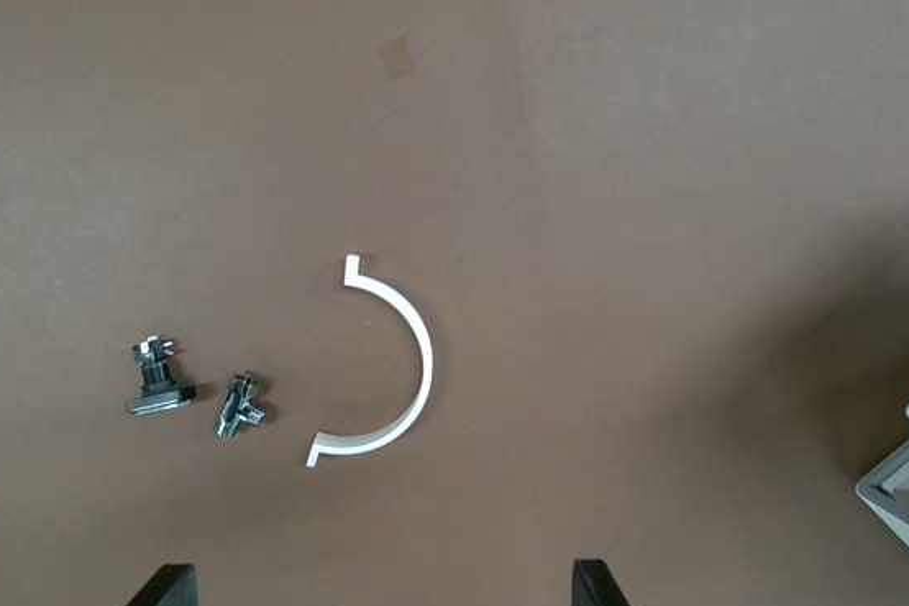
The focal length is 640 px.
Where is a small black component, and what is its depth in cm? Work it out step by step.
Location: (163, 394)
Edge pixels: (160, 339), (160, 409)
Size in pixels = 409 − 339 = 70 px
Real size ≈ 6.3 cm
Distance from the camera = focal length × real size ÷ size in pixels = 640 × 6.3 ÷ 70 = 57.6 cm
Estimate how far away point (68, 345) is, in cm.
57.1
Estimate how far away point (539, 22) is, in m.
0.513
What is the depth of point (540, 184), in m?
0.538
